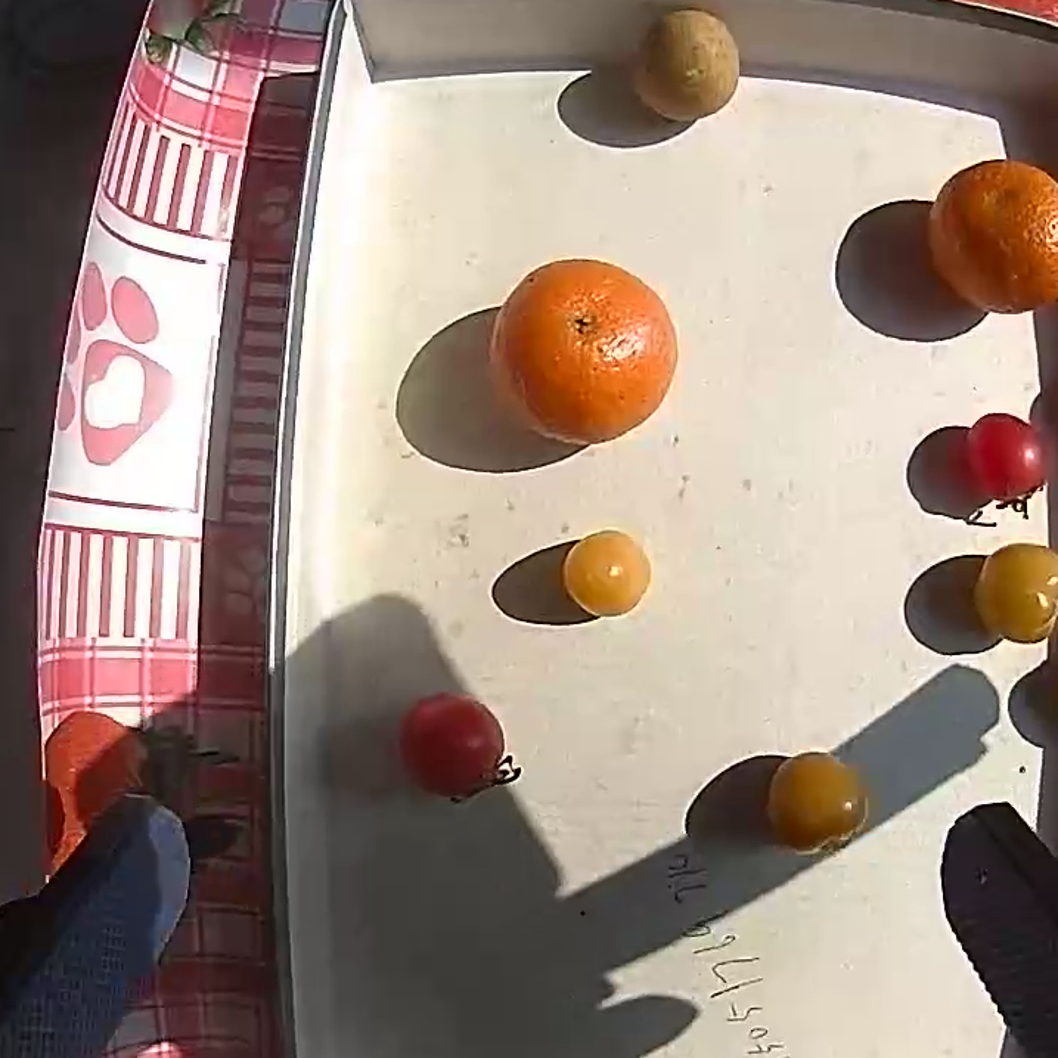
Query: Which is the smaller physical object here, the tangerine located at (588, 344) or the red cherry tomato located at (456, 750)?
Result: The red cherry tomato
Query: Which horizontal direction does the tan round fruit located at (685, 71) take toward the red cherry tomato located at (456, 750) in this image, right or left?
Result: Left
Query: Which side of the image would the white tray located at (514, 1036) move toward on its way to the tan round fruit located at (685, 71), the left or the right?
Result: Right
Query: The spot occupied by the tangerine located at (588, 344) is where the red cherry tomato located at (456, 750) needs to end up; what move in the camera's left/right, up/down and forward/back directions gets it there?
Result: Right by 2.7 centimetres; up by 8.4 centimetres; back by 1.0 centimetres
